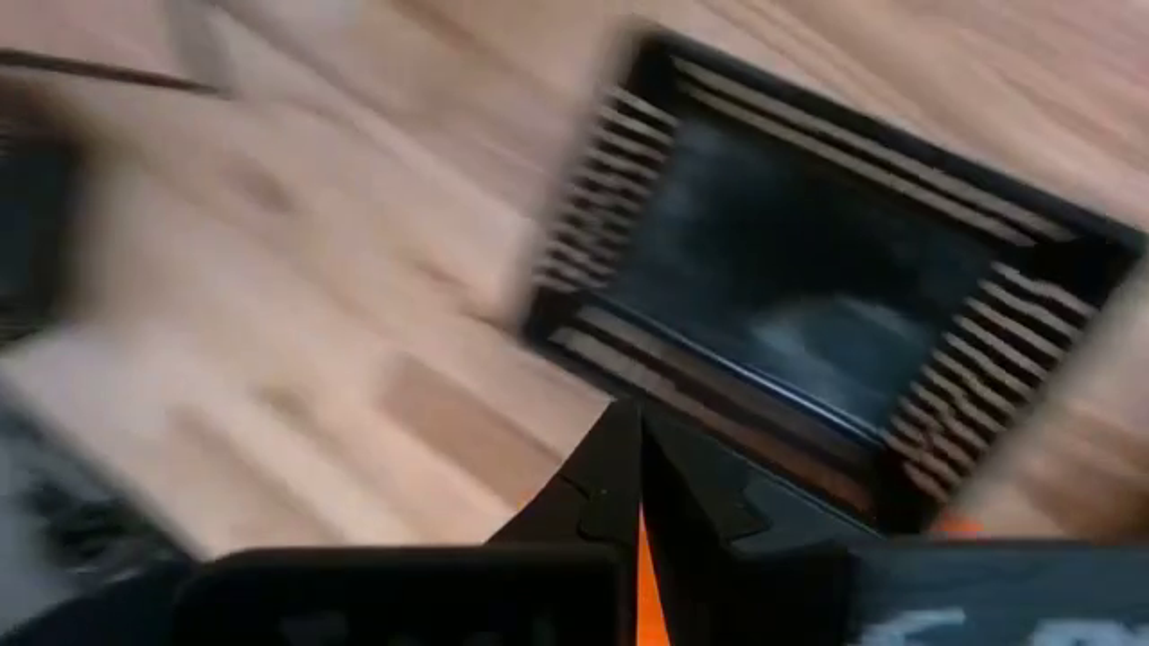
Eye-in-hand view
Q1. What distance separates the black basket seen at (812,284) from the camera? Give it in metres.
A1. around 0.226 m

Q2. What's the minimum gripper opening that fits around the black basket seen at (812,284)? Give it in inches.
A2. around 5.4 in

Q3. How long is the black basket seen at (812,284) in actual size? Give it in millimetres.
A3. around 197 mm

